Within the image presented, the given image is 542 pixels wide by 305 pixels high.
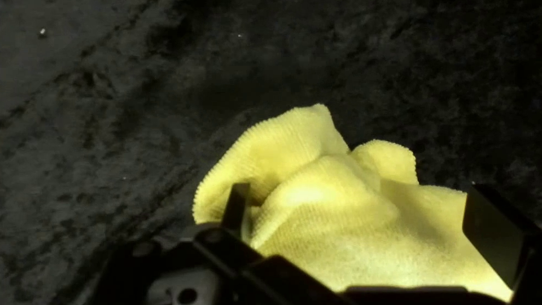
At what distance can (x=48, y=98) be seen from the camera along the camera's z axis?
216 mm

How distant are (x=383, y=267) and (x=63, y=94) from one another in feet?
0.59

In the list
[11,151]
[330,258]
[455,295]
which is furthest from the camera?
[11,151]

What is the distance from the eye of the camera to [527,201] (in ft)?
0.78

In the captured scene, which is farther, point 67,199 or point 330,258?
point 67,199

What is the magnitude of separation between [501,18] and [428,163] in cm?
8.6

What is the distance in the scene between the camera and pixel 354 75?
0.21 meters

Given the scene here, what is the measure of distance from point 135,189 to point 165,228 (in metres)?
0.03

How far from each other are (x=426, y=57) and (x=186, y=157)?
0.465ft

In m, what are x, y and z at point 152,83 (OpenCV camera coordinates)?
(-0.063, -0.037, 0.214)

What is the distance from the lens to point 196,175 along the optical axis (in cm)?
23.0

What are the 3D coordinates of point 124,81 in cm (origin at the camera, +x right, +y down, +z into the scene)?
(-7.7, -3.7, 21.4)

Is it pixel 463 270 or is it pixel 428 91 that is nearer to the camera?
pixel 463 270

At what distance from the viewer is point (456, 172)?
0.757 ft

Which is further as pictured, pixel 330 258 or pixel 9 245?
pixel 9 245

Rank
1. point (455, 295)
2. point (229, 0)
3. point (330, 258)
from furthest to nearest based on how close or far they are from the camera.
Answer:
point (229, 0)
point (330, 258)
point (455, 295)

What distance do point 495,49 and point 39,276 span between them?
293mm

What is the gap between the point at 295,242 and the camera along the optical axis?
0.495 ft

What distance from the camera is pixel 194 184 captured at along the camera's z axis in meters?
0.23

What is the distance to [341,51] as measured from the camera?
0.689ft

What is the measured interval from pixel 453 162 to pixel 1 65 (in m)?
0.25

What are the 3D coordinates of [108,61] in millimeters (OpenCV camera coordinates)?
(-85, -47, 210)

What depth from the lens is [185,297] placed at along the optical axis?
115mm
